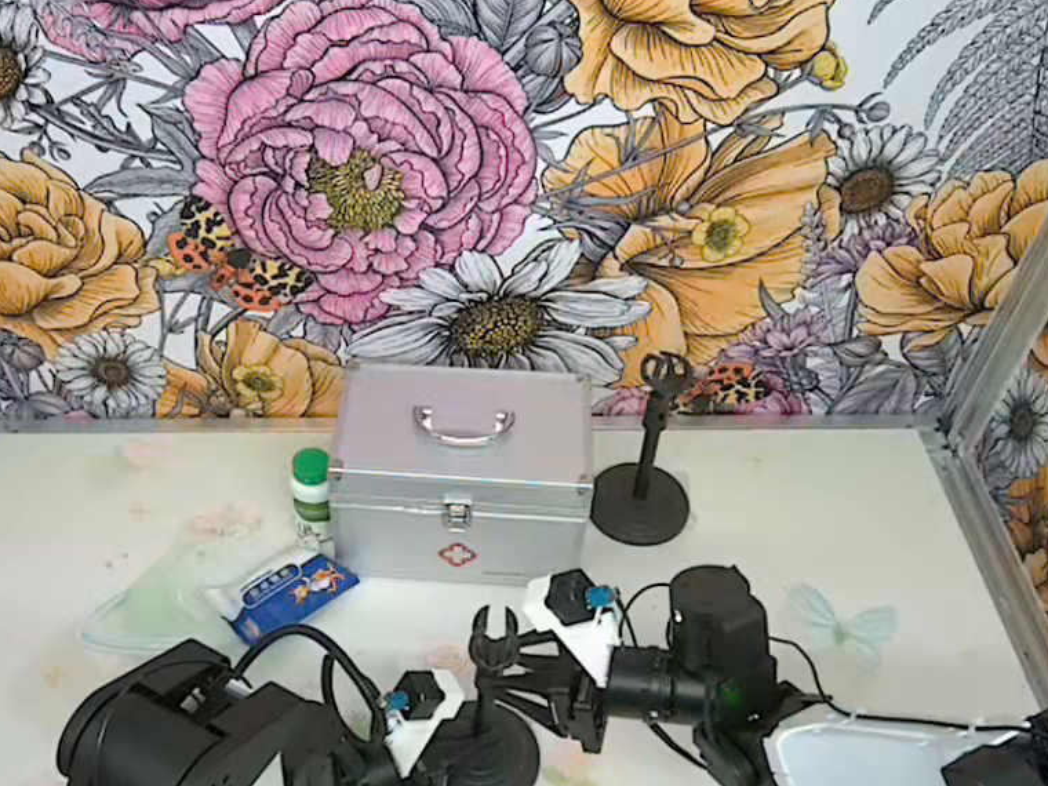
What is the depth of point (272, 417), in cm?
128.2
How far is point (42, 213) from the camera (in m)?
1.056
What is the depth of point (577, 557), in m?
1.075
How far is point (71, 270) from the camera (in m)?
1.114
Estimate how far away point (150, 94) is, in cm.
96.2
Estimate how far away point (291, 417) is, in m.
1.281
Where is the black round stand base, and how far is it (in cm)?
(614, 502), 115.7 cm
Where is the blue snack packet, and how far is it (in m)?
(280, 601), 1.051 m
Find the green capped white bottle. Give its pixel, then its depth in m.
(308, 480), 1.056 m
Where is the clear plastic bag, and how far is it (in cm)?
(181, 601), 107.6 cm
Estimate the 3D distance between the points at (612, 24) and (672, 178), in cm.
17.1
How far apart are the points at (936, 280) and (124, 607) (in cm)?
93.2
